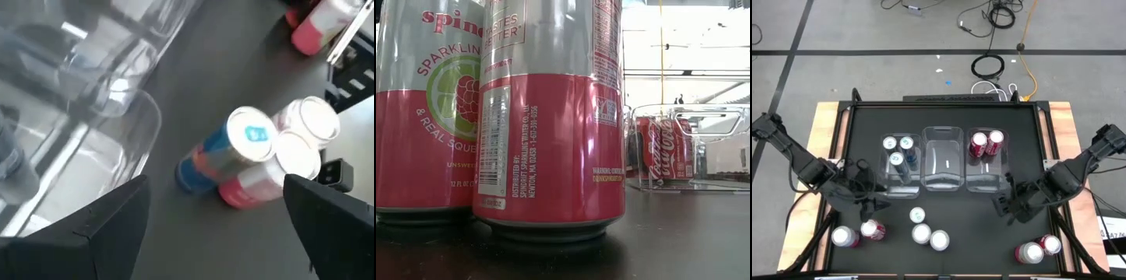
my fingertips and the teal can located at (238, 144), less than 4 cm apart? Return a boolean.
false

